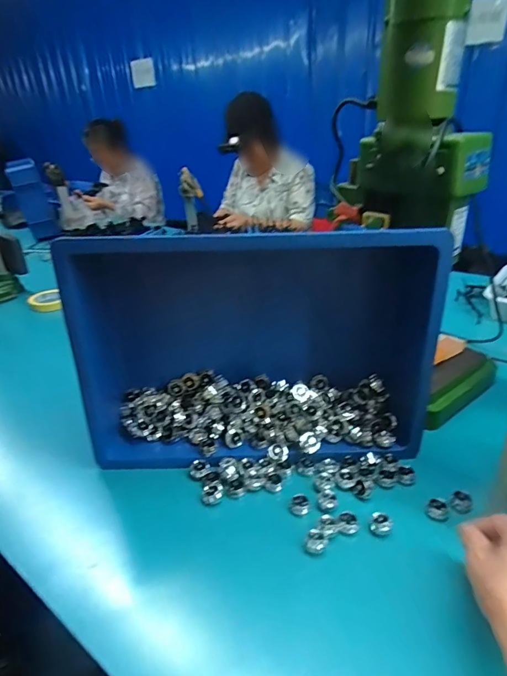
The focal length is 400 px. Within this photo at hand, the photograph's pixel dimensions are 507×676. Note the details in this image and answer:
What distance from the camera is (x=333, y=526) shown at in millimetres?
455

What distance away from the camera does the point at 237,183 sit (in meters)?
1.934

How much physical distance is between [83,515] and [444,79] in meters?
1.562

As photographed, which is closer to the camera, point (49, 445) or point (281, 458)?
point (281, 458)

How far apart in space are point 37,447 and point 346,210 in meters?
1.364

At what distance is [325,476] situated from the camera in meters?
0.526

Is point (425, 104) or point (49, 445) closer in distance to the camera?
point (425, 104)

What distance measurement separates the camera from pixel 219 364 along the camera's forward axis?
0.674 meters

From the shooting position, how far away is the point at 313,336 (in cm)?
67.0

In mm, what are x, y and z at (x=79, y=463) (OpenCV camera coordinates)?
(-631, 455, 1468)

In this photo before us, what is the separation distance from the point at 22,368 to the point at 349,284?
120.4 cm

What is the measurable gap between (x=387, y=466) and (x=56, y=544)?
135.9 cm

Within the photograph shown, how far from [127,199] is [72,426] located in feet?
5.132

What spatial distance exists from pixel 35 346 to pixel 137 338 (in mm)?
884

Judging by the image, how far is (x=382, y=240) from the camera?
0.460 meters

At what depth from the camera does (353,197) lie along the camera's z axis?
0.735m

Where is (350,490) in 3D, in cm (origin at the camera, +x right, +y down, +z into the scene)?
(12.4, 19.4, 51.3)

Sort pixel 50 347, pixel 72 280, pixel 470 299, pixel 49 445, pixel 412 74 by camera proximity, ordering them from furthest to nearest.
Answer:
pixel 49 445 → pixel 50 347 → pixel 470 299 → pixel 412 74 → pixel 72 280

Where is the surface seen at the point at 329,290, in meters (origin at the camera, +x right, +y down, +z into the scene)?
(0.118, -0.074, 0.629)

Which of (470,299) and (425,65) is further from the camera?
(470,299)

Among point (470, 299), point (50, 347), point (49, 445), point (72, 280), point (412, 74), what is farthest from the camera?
point (49, 445)

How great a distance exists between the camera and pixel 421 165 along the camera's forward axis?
594 millimetres

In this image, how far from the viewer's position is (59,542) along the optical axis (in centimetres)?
141.9
